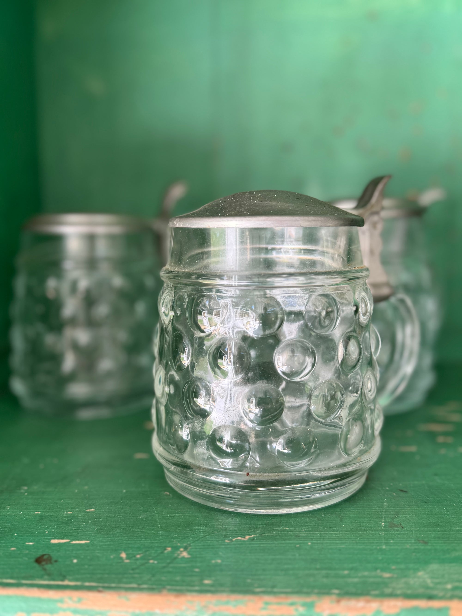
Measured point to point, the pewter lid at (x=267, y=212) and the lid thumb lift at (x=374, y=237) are 4.7 cm apart.
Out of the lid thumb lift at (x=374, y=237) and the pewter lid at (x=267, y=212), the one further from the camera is the lid thumb lift.
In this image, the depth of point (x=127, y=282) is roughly 28.8 cm.
